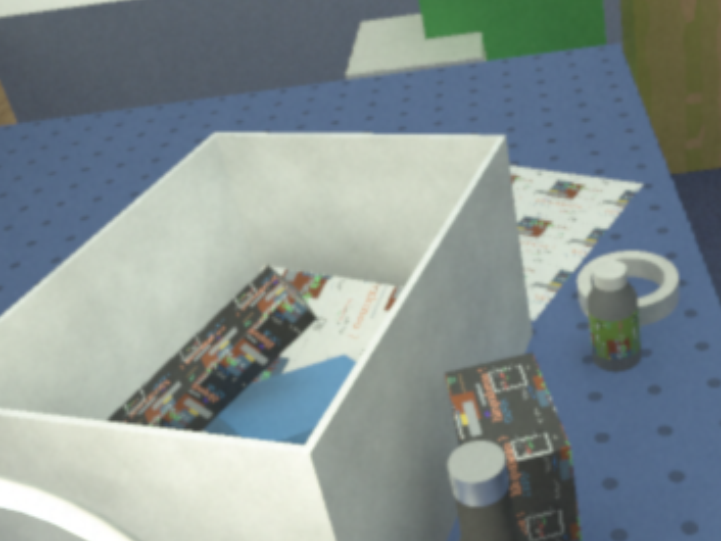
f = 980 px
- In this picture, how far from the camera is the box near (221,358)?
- About 29.7in.
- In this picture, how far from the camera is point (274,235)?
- About 40.3in.
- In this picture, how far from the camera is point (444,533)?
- About 30.1in.
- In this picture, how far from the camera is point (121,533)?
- About 15.6in.
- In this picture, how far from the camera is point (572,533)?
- About 25.1in.
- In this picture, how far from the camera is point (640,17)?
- About 96.3in.
